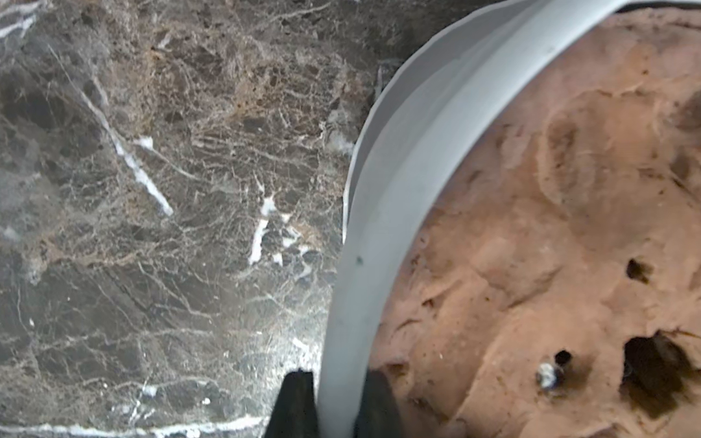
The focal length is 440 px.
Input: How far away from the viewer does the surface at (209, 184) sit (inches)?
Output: approx. 9.9 inches
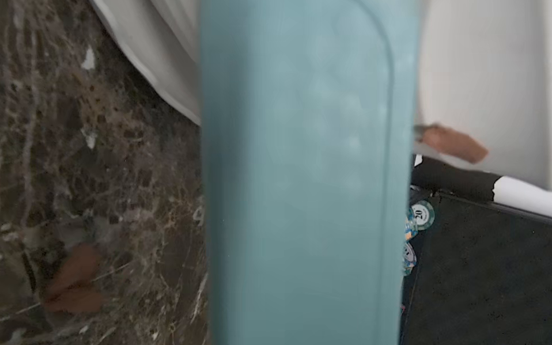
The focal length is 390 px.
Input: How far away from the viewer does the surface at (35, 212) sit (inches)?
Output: approx. 6.0 inches
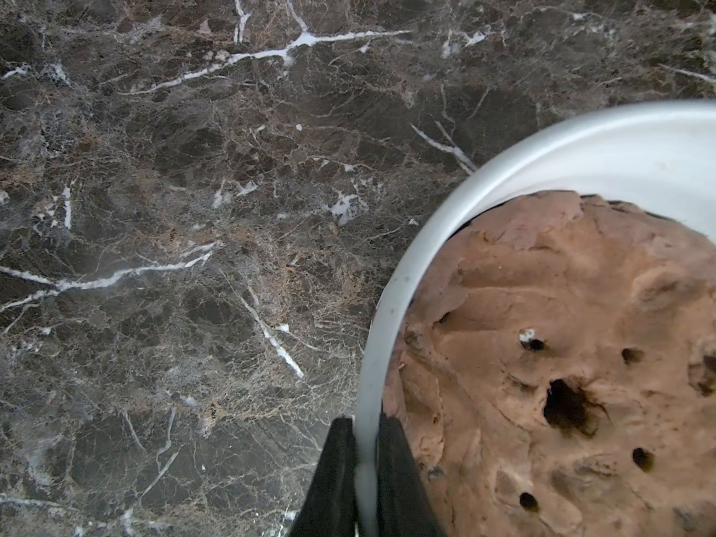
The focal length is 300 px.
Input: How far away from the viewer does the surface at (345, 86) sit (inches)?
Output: approx. 11.1 inches
